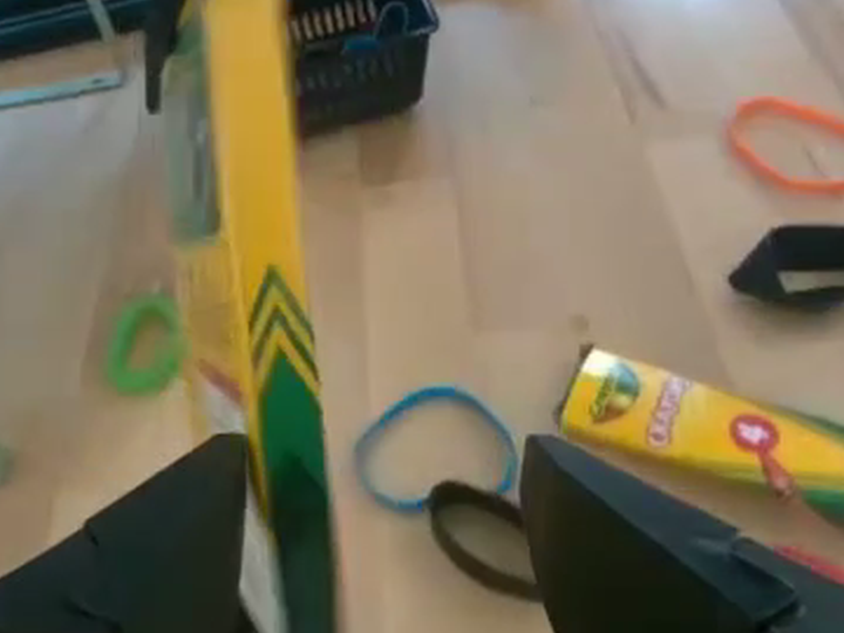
Prompt: On the screen, to get to the yellow-and-green crayon box at pixel (636, 409), which vertical direction does the dark basket at pixel (359, 71) need to take?
Response: down

Prompt: Someone wants to drag the dark basket at pixel (359, 71) to the yellow-and-green crayon box at pixel (636, 409). Do they drag it right or left in the picture?
Response: right

